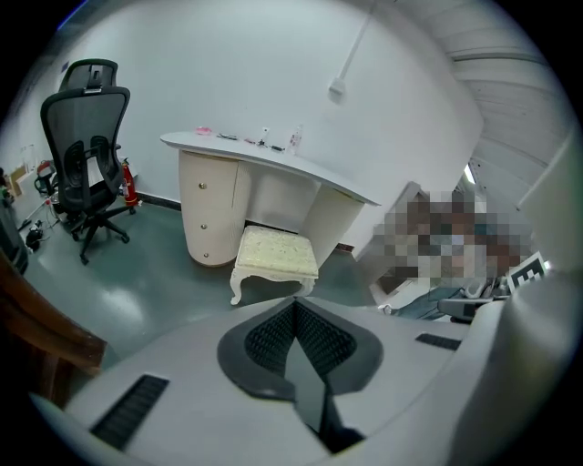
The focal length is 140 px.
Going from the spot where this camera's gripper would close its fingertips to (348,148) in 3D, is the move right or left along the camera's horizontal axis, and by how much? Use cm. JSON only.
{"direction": "right", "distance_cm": 39.3}

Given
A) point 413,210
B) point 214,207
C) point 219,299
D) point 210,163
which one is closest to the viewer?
point 210,163

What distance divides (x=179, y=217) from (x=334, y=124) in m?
1.39

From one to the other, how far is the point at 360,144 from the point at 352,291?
3.788 feet

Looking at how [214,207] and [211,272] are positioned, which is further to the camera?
[211,272]

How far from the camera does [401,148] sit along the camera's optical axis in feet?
2.73

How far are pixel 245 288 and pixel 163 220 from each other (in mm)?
889

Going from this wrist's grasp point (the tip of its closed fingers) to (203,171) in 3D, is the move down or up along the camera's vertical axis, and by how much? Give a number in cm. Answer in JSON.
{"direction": "up", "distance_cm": 27.6}

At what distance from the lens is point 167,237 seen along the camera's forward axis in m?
0.80

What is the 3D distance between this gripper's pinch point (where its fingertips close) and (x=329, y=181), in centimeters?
50.6

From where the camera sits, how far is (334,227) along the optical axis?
0.74 metres

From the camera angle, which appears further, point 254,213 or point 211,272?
point 254,213

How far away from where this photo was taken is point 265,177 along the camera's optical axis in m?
0.96

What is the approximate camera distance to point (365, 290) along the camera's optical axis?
110.1 centimetres

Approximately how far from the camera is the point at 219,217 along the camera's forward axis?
1.920ft

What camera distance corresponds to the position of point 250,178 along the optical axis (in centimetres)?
60.4

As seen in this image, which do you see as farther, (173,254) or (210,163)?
(173,254)

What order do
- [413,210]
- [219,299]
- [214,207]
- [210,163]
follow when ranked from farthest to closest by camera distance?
[413,210] > [219,299] > [214,207] > [210,163]

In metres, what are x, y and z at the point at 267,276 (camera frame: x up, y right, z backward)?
(-0.173, -0.095, -0.516)

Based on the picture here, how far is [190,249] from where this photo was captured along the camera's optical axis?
715 millimetres

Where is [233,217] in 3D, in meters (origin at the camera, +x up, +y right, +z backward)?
(0.074, -0.287, -0.646)

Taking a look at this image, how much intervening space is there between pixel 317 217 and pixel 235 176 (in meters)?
0.47

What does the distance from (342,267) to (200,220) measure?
3.960 ft

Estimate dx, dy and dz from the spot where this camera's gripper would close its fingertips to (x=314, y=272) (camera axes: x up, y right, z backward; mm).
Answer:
(-114, 86, -437)

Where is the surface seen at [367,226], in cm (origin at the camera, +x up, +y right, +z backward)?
(5.8, 76.4, -128.4)

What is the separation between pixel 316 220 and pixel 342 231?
0.17 metres

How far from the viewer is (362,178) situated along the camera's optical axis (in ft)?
3.23
